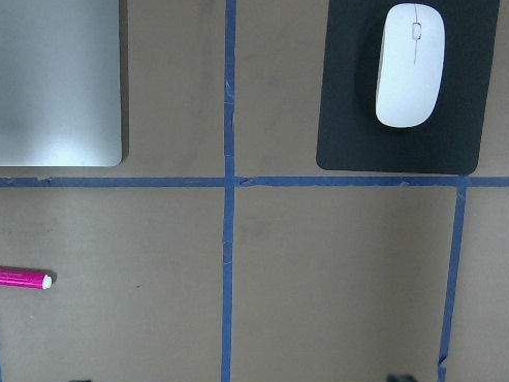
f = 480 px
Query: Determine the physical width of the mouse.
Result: approx. 6.1 cm
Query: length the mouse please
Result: approx. 11.3 cm
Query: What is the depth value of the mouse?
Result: approx. 44.6 cm
